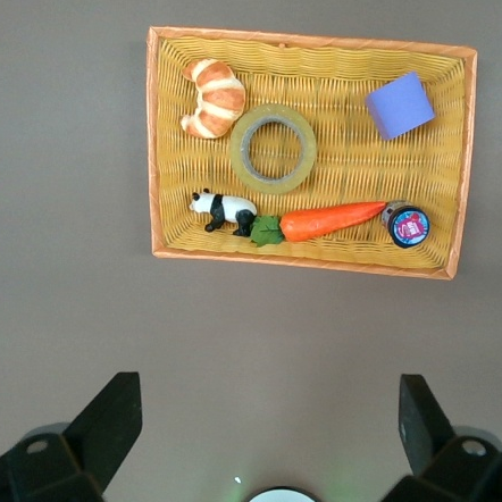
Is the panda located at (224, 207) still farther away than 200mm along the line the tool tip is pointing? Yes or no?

Yes.

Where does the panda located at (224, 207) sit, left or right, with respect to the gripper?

The panda located at (224, 207)? left.

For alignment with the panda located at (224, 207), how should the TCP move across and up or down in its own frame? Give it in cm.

Move 8.9cm to the left and 6.1cm up.

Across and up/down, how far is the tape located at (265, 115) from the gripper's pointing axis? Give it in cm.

Move the gripper 3.2cm to the left and 17.8cm up.

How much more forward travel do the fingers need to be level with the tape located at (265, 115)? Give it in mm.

The tape located at (265, 115) is 410mm ahead.

